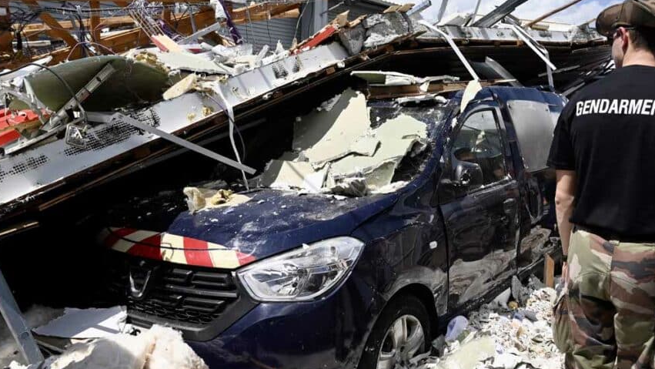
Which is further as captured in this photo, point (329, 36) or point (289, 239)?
point (329, 36)

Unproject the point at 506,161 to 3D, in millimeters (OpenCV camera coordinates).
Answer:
(1305, -168, 4086)

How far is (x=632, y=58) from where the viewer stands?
2.38 meters

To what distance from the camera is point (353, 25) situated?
415 cm

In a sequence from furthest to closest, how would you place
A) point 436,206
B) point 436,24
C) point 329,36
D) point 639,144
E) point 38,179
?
point 436,24, point 329,36, point 436,206, point 38,179, point 639,144

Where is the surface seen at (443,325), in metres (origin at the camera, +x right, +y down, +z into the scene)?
(0.72, 0.88, 3.49)

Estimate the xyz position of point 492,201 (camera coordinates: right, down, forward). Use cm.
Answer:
(111, 11, 377)

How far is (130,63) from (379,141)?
5.10 ft

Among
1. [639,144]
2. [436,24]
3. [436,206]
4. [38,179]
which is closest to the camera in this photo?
[639,144]

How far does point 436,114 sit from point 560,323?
160cm

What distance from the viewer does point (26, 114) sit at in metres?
3.02

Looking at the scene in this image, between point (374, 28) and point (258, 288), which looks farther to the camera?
point (374, 28)

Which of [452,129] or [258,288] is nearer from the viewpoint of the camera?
[258,288]

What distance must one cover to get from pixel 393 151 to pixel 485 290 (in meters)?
1.25

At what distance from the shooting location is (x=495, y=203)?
3.79 metres

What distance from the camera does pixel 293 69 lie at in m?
3.82

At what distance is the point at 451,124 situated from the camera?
11.9 feet

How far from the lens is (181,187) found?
3.70 meters

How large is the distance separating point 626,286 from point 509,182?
1.77 metres

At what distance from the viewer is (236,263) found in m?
2.59

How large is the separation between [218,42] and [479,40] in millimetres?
2878

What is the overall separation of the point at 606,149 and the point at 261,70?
216 centimetres

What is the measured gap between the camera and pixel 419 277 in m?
3.11
